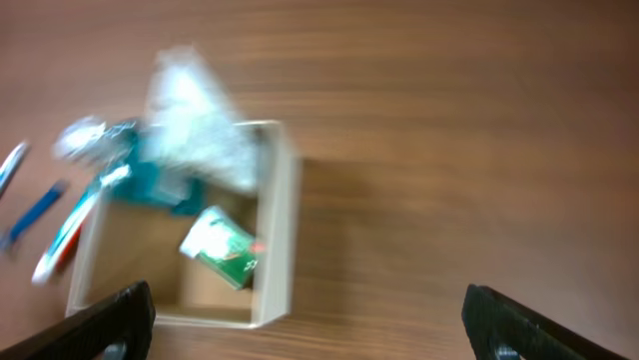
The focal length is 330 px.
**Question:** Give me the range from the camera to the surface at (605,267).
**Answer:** 12.5 in

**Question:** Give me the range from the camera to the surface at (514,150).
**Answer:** 14.3 in

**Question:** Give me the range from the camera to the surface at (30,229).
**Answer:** 17.6 in

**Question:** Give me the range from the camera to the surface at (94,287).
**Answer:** 12.6 in

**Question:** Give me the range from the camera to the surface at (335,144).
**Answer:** 15.9 in

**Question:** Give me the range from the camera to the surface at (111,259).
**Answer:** 13.4 in

